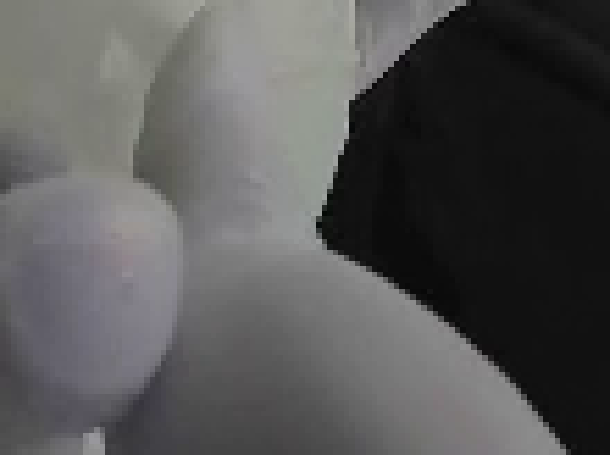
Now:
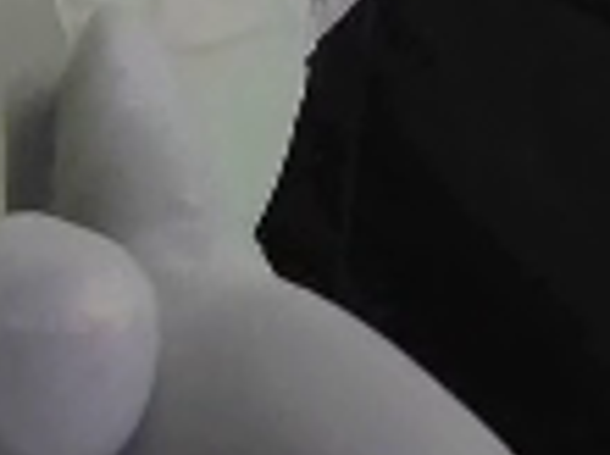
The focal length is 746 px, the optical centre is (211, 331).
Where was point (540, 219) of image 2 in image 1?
[546, 311]
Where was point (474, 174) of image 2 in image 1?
[482, 264]
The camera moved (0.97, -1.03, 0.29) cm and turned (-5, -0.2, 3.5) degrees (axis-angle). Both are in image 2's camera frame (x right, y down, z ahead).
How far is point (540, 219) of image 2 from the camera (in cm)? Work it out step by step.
Same point in image 1: (546, 311)
Lens distortion: too large to triangulate
Depth: about 87.2 cm
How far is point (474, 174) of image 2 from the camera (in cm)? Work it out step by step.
Same point in image 1: (482, 264)
Lens distortion: too large to triangulate
Depth: about 87.1 cm
